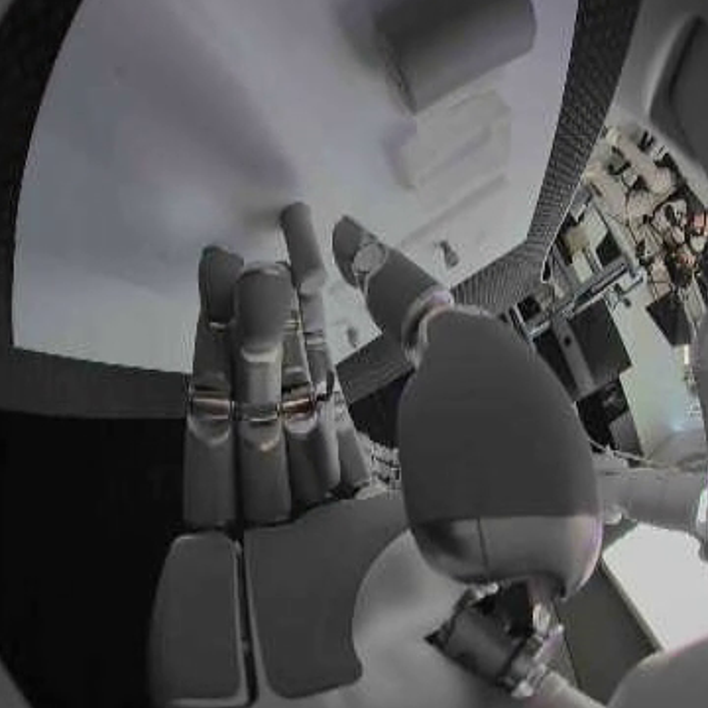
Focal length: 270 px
The camera is separated from pixel column 156, row 413 by 28.9 centimeters.
The estimated depth of pixel column 276, row 115 from the camera is 9.3 centimeters.
Behind pixel column 168, row 254, at a greater camera distance, sits pixel column 537, row 168, by 4.9 centimeters.
